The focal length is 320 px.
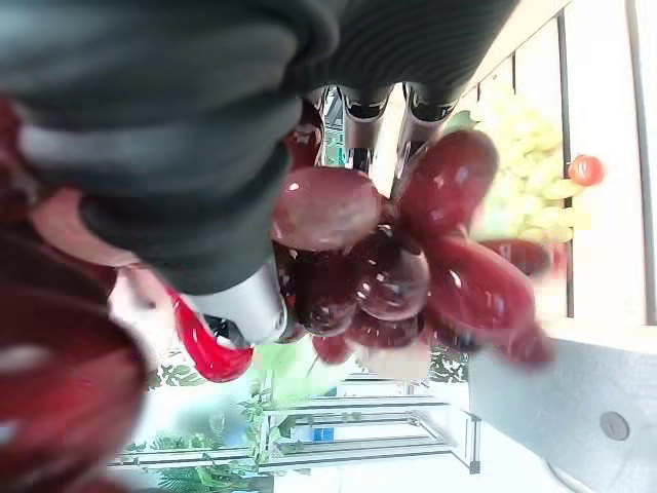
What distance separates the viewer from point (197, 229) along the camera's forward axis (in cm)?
6.2

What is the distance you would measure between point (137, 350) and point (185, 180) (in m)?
0.067

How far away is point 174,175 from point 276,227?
0.203 feet

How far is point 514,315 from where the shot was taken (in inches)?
4.31

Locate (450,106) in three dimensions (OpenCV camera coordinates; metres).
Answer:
(0.046, -0.052, 0.109)

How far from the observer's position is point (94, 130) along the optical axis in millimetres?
47

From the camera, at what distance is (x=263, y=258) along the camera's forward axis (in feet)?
0.265

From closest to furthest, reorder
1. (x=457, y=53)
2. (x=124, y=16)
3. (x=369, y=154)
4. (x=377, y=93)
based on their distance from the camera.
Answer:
(x=124, y=16) < (x=457, y=53) < (x=377, y=93) < (x=369, y=154)

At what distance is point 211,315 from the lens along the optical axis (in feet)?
0.294

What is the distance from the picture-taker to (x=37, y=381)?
0.251 feet

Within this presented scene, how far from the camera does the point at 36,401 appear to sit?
7.6 centimetres

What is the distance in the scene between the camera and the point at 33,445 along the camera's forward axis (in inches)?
2.92

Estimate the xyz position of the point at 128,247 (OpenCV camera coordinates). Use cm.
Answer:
(-3.6, -0.3, 6.3)

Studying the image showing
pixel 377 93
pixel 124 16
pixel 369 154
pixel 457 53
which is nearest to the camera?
pixel 124 16

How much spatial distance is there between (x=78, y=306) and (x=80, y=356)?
0.013m

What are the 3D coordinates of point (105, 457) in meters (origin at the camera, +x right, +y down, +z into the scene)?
(-0.056, 0.053, 0.088)

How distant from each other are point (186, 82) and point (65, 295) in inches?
2.82

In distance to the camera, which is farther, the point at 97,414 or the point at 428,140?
the point at 428,140

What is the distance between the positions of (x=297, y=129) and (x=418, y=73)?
64 millimetres

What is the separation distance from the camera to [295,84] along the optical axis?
0.076 meters

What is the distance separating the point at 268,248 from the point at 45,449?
71mm
